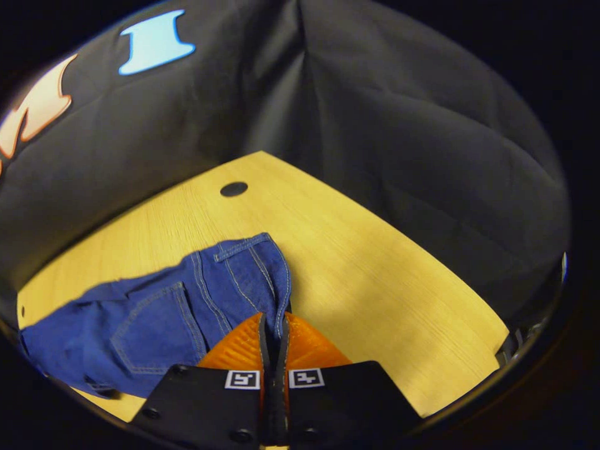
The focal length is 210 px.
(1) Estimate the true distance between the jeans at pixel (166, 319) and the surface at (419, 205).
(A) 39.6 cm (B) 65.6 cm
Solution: B
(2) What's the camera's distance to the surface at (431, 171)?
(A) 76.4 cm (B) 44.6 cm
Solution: B
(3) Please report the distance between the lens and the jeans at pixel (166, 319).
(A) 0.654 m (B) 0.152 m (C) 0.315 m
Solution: B
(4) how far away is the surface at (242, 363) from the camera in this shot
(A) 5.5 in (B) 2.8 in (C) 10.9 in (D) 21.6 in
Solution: B
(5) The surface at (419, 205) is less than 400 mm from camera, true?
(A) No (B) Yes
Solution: A
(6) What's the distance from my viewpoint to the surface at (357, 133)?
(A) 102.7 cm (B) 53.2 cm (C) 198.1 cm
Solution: B
